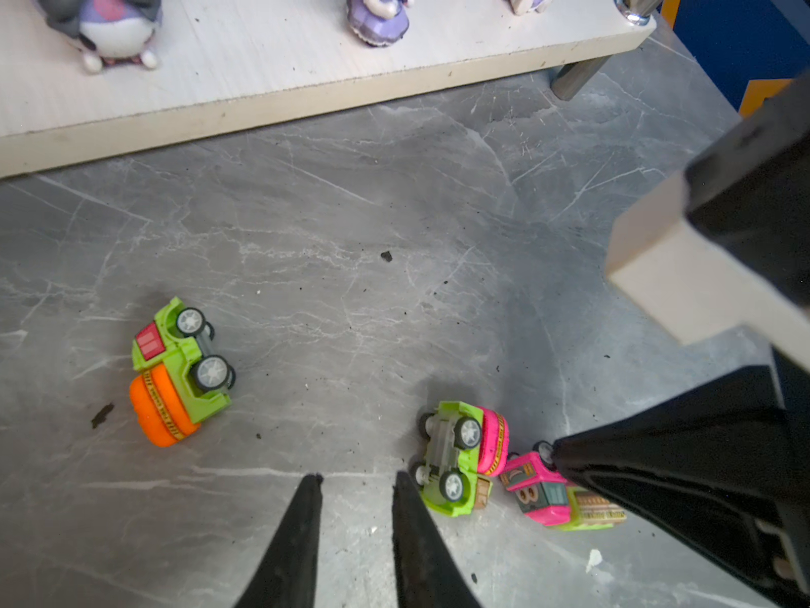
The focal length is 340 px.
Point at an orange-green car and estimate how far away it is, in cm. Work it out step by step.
Location: (178, 391)
Opposite edges: (140, 331), (208, 417)
Apparent size = √((208 - 140)² + (417 - 331)²) = 110 px
Physical size ≈ 4.2 cm
Depth = focal length × physical size / apparent size = 340 × 4.2 / 110 = 13.0 cm
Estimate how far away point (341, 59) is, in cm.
15.6
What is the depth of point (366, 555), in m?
0.157
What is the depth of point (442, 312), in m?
0.207
